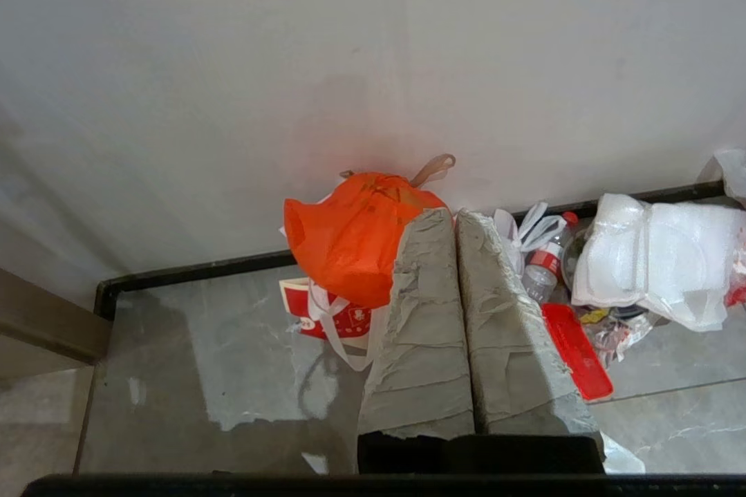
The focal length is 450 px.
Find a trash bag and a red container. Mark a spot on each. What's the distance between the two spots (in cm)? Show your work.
Trash bag: at (343, 229), depth ≈ 58.8 cm
Red container: at (592, 380), depth ≈ 73.0 cm
Offset in the image plane ≈ 45.1 cm
Depth offset = 73.0 - 58.8 = 14.2 cm
Straight-line distance = √(offset in the image plane² + depth offset²) = √(45.1² + 14.2²) = 47.3 cm
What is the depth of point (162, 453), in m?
0.758
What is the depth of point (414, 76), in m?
0.555
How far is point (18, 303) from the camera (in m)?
0.679
